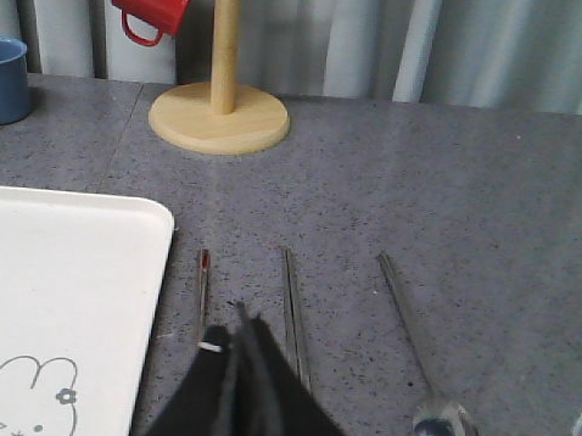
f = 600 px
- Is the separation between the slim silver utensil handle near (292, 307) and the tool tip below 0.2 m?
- no
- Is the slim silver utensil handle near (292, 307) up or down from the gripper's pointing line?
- down
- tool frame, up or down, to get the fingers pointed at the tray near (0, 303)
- down
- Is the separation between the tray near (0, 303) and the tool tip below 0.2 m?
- no
